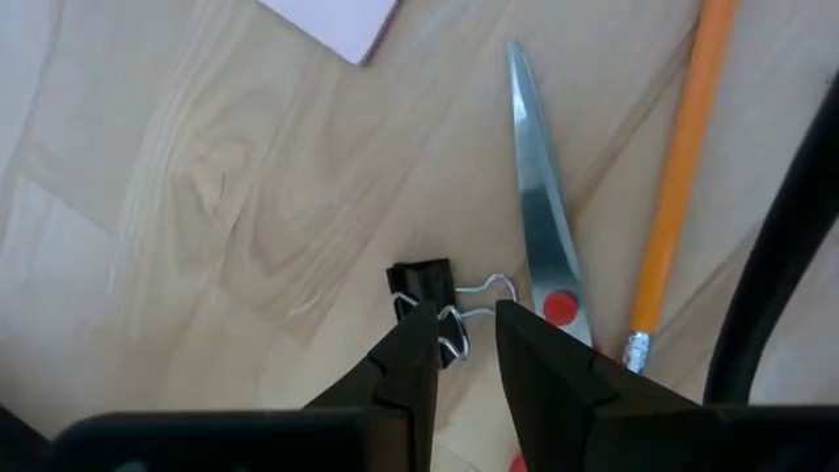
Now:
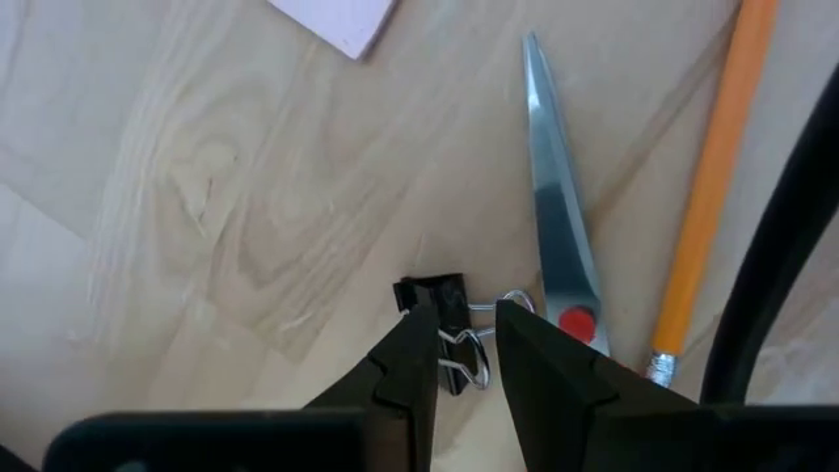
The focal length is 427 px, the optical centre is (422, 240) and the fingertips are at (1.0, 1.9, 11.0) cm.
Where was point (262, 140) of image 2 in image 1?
[271, 140]
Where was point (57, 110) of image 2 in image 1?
[85, 115]
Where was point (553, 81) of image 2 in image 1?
[536, 84]
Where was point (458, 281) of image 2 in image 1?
[445, 265]
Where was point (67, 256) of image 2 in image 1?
[92, 249]
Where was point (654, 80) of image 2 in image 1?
[627, 82]
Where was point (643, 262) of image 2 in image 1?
[620, 250]
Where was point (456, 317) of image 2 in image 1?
[442, 298]
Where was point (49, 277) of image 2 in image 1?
[74, 268]
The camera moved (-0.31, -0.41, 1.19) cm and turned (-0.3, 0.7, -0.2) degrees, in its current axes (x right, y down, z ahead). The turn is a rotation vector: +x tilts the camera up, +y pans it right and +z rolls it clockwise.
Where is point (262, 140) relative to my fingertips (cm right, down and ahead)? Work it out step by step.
Match in image 1: (271, 140)
Lens distortion: small
Without the rotation = (271, 140) rotated by (0.3, -0.7, 0.2) degrees = (265, 137)
Disparity in x = 265 - 262 = 3 px, too small to triangulate
Depth ~ 13.6 cm
Right of the camera = (x - centre x) * depth / focal length = (262 - 422) * 13.6 / 427 = -5.1 cm
Down from the camera = (y - centre y) * depth / focal length = (140 - 240) * 13.6 / 427 = -3.2 cm
From the fingertips = (right, down, depth) - fingertips = (-5.1, -3.2, 13.6) - (1.0, 1.9, 11.0) = (-6.1, -5.1, 2.6) cm
Between the fingers? no
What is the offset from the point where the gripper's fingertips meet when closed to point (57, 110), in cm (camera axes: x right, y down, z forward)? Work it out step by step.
Match in image 1: (85, 115)
Lens distortion: small
Without the rotation = (85, 115) rotated by (0.3, -0.7, 0.2) degrees = (76, 110)
Disparity in x = 76 - 57 = 19 px
Pixels from centre = 76 - 422 = -346 px
Depth = (focal length * move right - pixels from centre * move ahead) / disparity = (427 * (-0.31) - (-346) * 1.19) / 19 = (-132.37 - (-411.74)) / 19 = 279.37 / 19 = 14.7 cm
Right of the camera ~ -12.8 cm
Down from the camera ~ -4.5 cm
From the fingertips = (right, down, depth) - fingertips = (-12.8, -4.5, 14.7) - (1.0, 1.9, 11.0) = (-13.8, -6.4, 3.7) cm
Between the fingers? no
